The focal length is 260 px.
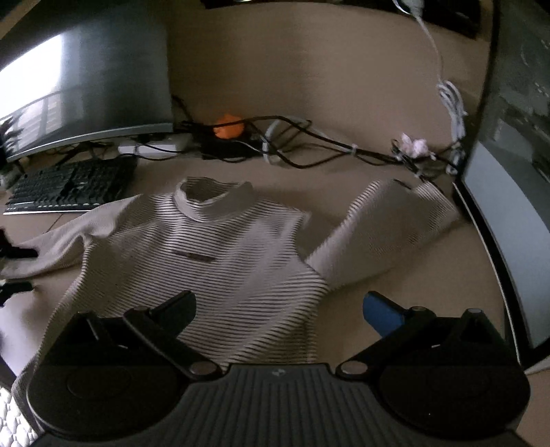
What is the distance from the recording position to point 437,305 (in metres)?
0.246

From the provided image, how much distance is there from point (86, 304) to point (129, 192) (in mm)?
238

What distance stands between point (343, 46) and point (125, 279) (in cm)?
48.1

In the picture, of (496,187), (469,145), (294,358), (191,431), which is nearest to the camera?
(191,431)

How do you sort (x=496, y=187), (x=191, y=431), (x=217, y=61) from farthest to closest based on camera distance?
(x=217, y=61)
(x=496, y=187)
(x=191, y=431)

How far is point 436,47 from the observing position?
0.289m

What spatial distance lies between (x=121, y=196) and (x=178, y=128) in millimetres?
197

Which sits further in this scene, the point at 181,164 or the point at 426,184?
the point at 181,164

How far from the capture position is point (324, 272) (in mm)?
249

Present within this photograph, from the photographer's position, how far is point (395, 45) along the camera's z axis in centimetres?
31.3

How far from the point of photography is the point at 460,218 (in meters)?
0.352

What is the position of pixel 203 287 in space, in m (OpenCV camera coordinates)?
(-0.083, 0.058, 0.271)

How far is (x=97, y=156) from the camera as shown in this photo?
0.501 m

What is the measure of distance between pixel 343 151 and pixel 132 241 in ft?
1.258

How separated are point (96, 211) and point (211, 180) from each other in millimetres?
189

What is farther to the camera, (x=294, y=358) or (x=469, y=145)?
(x=469, y=145)

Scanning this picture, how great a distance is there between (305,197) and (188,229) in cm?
17.6

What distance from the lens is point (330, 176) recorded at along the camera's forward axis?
0.421 metres

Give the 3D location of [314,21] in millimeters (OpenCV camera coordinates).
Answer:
(58, -358, 318)

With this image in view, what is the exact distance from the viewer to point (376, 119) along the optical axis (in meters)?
0.420

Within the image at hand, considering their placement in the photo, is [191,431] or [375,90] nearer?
[191,431]

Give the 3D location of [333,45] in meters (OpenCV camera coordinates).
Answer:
(0.093, -0.321, 0.344)

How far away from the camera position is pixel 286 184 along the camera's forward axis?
407mm
